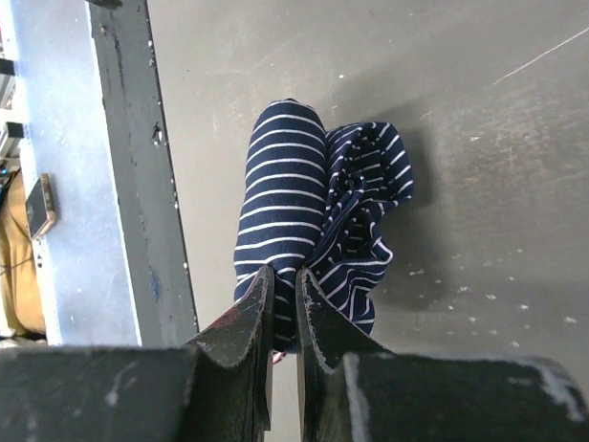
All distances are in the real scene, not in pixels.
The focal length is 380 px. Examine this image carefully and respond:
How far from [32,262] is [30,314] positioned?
0.393 feet

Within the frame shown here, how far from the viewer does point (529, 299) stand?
143mm

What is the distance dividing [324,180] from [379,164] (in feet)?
0.09

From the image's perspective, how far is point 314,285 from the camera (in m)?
0.12

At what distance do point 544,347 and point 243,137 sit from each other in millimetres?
206

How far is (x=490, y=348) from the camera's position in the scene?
155 mm

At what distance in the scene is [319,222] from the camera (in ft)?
0.48

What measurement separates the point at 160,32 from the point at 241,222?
0.833 ft

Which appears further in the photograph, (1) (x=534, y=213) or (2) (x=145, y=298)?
(2) (x=145, y=298)

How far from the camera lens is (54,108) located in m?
0.55

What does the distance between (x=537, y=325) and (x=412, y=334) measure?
0.181 ft

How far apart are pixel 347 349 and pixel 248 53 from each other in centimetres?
22.4

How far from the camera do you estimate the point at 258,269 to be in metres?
0.15

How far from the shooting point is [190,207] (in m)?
0.32

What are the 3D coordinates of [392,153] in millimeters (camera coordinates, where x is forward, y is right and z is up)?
(159, 42, 29)

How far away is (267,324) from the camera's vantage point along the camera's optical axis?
8.8cm

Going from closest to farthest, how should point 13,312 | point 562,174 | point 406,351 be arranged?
point 562,174 → point 406,351 → point 13,312

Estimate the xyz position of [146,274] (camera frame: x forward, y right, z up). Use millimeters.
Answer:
(377, -149, -54)

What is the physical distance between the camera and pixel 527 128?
13.9 cm

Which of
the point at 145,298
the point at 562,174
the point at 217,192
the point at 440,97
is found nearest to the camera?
the point at 562,174

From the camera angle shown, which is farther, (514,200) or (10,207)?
(10,207)

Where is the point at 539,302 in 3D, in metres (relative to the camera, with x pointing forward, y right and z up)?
(0.141, 0.094, -0.031)

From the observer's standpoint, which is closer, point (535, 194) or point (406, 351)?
point (535, 194)
